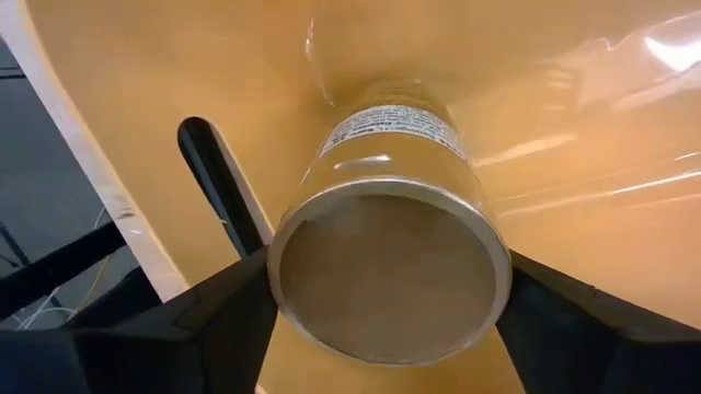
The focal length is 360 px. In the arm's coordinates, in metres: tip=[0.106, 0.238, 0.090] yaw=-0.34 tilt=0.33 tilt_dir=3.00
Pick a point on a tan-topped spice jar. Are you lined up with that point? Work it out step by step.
Tan-topped spice jar: at (390, 273)
Where the gripper would land: (385, 261)
Offset right in the image ≈ 0.005 m
Offset up in the image ≈ 0.009 m, after correcting for the viewing angle (in raw pixels, the point is below the landing spot)
Image right, in the arm's axes = (cos(yaw), sin(yaw)) = (cos(-0.34), sin(-0.34)) = (0.943, -0.333)
Image up, in the arm's axes = (-sin(yaw), cos(yaw)) = (0.333, 0.943)
Move = offset right × image right + offset up × image up = 0.005 × (0.943, -0.333) + 0.009 × (0.333, 0.943) = (0.008, 0.007) m
New position = tip + move = (0.106, 0.238) + (0.008, 0.007) = (0.114, 0.245) m
Length of the move = √(0.008² + 0.007²) = 0.011 m
Lined up (within 0.02 m)? 0.011 < 0.02, so yes
